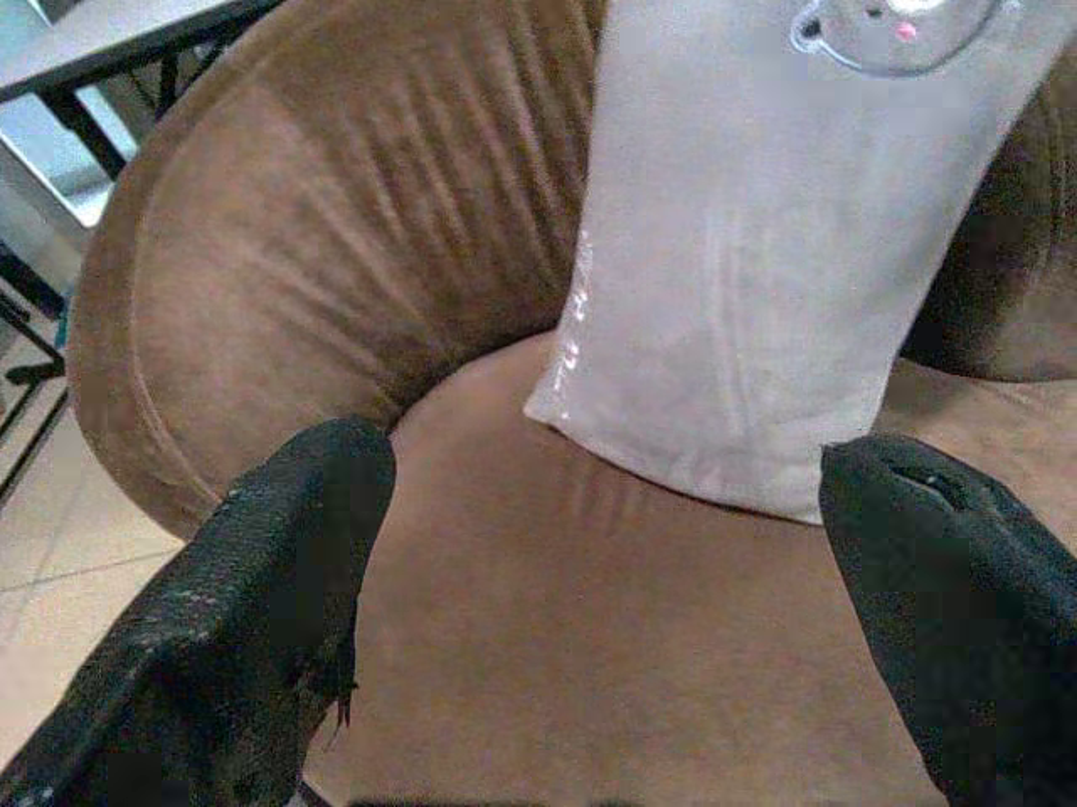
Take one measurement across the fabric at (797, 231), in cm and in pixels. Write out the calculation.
True size ~ 31.0 cm
Edge pixels: (741, 506), (834, 58)
Size in pixels = sqrt((834 - 741)**2 + (506 - 58)**2) = 458 px
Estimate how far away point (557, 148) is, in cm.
65.9
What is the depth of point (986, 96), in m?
0.357
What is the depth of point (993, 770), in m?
0.067
